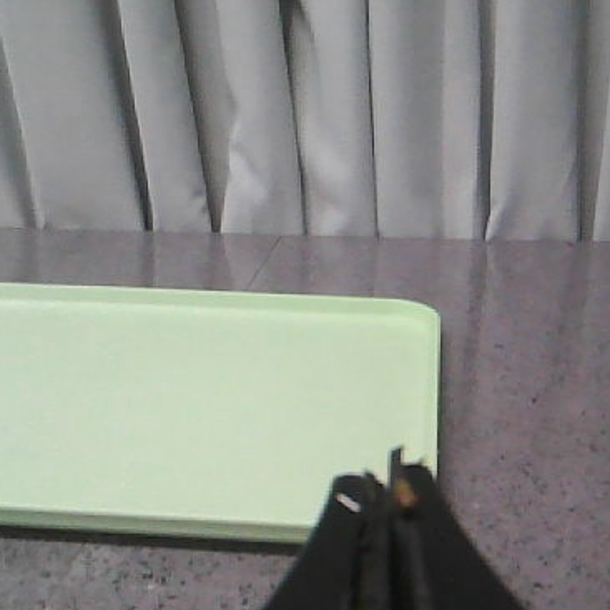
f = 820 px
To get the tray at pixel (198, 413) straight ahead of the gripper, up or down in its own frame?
down
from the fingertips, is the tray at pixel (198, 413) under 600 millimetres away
yes
